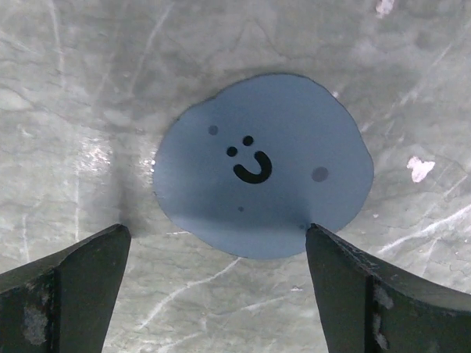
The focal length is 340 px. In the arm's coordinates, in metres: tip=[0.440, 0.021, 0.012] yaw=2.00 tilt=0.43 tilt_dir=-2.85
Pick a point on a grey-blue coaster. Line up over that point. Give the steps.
Grey-blue coaster: at (264, 166)
Spot straight below the gripper: (214, 225)
Gap right in the image: about 0.021 m
Gap up in the image: about 0.029 m
Image right, in the arm's axes = (cos(yaw), sin(yaw)) = (cos(2.00), sin(2.00)) = (-0.416, 0.909)
Image up, in the arm's axes = (-sin(yaw), cos(yaw)) = (-0.909, -0.416)
Move = gap right * image right + gap up * image up = 0.021 * (-0.416, 0.909) + 0.029 * (-0.909, -0.416) = (-0.035, 0.007) m
Target = tip + move = (0.440, 0.021) + (-0.035, 0.007) = (0.405, 0.028) m
Length of the move = sqrt((-0.035)^2 + 0.007^2) = 0.036 m
Already lined up (within 0.02 m)? 0.036 >= 0.02, so no
